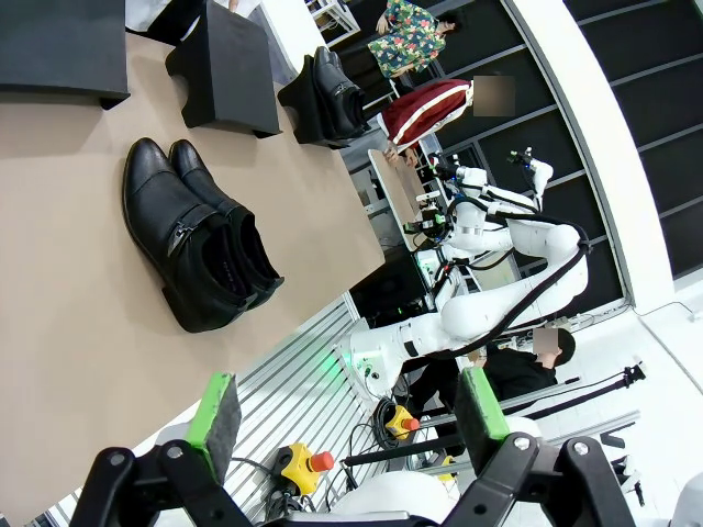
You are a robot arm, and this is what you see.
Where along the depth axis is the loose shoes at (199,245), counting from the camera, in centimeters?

43.7 centimeters

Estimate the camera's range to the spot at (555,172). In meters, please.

4.141 meters

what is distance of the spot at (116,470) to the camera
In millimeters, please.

83 millimeters

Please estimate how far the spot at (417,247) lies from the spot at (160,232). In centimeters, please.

189.3 centimeters

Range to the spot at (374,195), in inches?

102.7 inches

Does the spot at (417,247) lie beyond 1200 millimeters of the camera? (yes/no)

Yes

